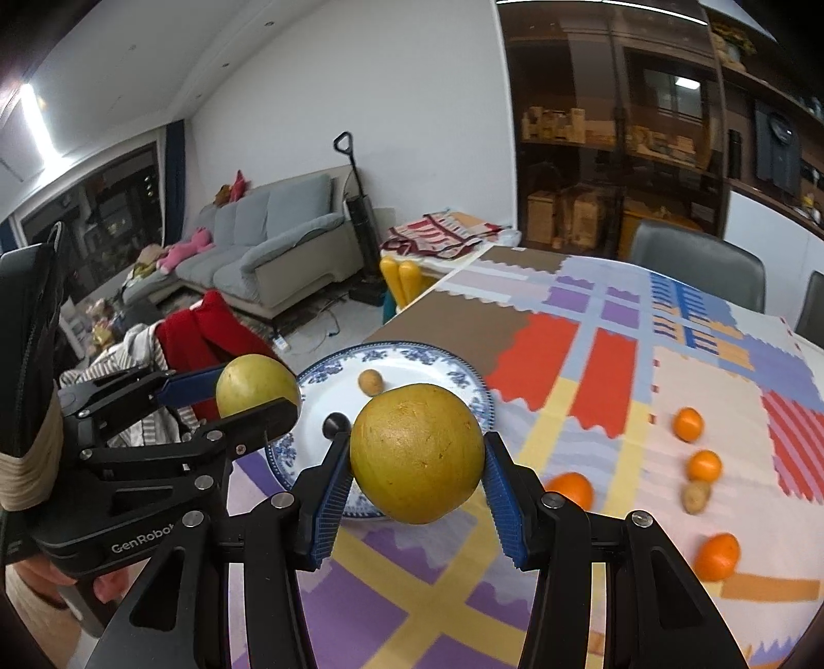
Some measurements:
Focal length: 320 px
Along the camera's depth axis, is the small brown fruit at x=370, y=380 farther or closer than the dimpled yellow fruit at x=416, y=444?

farther

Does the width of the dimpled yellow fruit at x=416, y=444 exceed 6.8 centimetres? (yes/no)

no

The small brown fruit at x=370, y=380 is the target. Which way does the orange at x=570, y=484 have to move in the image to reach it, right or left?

left

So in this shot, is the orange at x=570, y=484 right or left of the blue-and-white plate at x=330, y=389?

right

